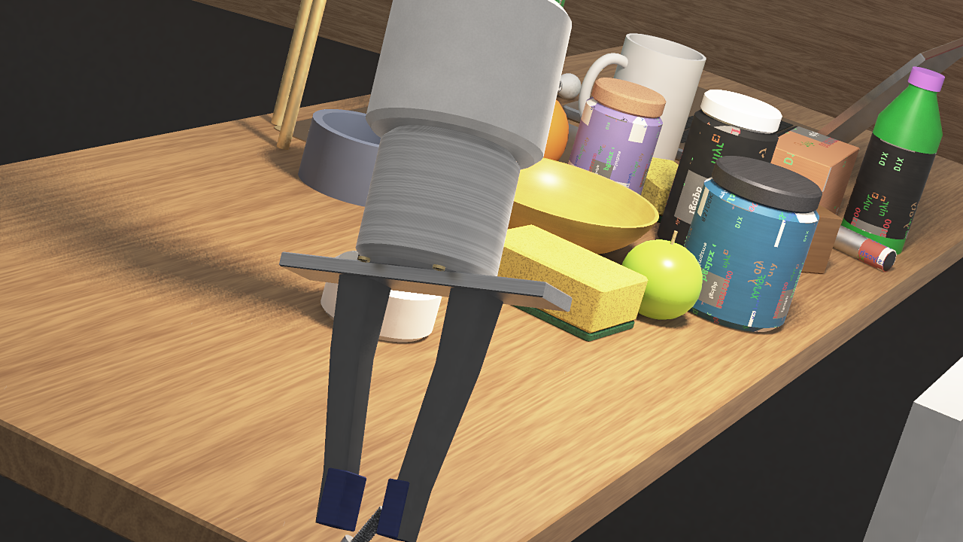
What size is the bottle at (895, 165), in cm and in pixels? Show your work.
Physical size: about 15.8 cm
Opposite edges: (870, 238), (929, 70)
Apparent size = sqrt((929 - 870)^2 + (238 - 70)^2) = 178 px
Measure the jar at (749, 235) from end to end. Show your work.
Physical size: about 12.9 cm
Opposite edges: (720, 323), (773, 164)
Apparent size = sqrt((773 - 720)^2 + (323 - 164)^2) = 168 px
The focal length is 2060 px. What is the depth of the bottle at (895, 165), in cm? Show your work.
Distance = focal length * physical size / apparent size = 2060 * 15.8 / 178 = 182.9 cm
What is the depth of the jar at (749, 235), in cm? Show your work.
Distance = focal length * physical size / apparent size = 2060 * 12.9 / 168 = 158.2 cm
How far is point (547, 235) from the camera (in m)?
1.483
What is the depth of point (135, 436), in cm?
107.5
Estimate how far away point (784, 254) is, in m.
1.508
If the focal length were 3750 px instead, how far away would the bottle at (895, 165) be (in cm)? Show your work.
Distance = focal length * physical size / apparent size = 3750 * 15.8 / 178 = 332.9 cm
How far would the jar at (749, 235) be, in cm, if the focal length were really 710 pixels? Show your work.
Distance = focal length * physical size / apparent size = 710 * 12.9 / 168 = 54.5 cm
